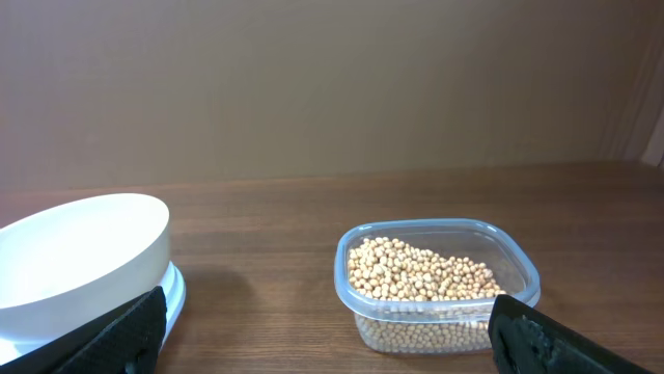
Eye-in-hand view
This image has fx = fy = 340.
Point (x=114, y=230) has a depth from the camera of 372 millimetres.
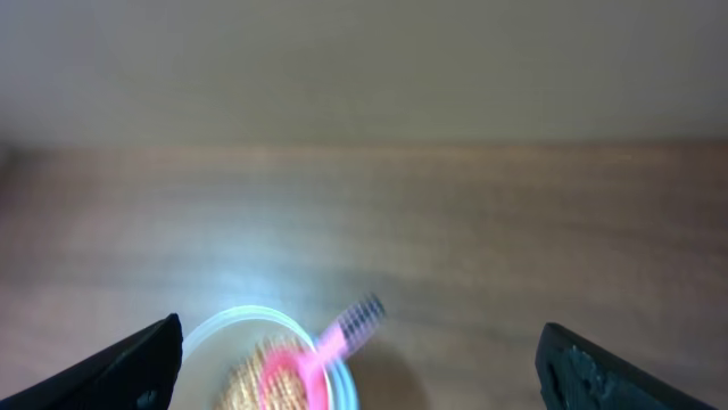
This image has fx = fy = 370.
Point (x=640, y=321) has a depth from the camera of 335 millimetres.
